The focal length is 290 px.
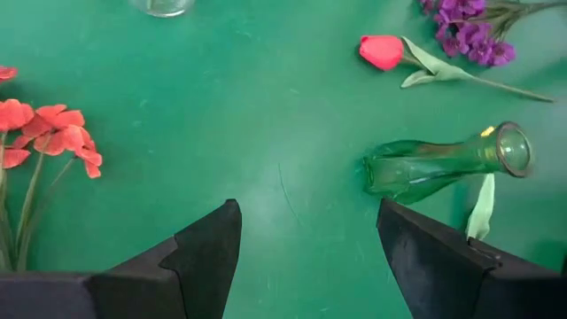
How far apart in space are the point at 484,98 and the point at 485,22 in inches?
3.69

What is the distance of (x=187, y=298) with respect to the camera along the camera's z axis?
61 millimetres

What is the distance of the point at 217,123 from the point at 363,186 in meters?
0.15

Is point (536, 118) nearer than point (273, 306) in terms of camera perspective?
No

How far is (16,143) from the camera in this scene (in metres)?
0.20

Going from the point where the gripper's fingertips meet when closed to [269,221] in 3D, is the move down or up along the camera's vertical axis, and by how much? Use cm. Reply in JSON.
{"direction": "down", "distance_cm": 3.2}

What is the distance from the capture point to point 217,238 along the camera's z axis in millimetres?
78

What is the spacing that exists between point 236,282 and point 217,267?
17.2cm

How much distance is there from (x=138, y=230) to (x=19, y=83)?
0.14 m

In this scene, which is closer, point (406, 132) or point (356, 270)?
point (356, 270)

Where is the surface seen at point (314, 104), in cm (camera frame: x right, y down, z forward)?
(2.8, -5.7, 28.5)

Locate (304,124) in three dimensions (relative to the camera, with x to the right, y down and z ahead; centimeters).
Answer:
(1.8, -3.6, 27.7)

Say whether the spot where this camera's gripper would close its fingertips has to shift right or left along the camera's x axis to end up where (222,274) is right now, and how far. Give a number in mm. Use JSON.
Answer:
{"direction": "left", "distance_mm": 29}

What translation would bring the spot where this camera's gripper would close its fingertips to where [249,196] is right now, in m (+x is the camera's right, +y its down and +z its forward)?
(-0.042, 0.010, 0.139)

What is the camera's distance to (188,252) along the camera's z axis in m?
0.07

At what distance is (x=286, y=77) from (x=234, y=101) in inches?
2.31

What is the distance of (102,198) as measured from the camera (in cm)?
21.3

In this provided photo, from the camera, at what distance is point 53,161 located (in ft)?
0.67

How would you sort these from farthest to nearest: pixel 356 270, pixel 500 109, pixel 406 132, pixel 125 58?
pixel 500 109, pixel 406 132, pixel 356 270, pixel 125 58

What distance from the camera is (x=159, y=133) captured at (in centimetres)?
23.3

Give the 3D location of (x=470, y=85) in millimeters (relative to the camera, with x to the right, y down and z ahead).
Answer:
(237, -98, 364)

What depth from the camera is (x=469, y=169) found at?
0.669 ft

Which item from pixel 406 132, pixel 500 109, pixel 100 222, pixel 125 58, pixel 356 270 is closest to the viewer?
pixel 100 222

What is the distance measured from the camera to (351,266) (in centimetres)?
27.0

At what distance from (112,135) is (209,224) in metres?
0.18

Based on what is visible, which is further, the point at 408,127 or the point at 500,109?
the point at 500,109

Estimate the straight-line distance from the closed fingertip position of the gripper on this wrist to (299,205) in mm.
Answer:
155
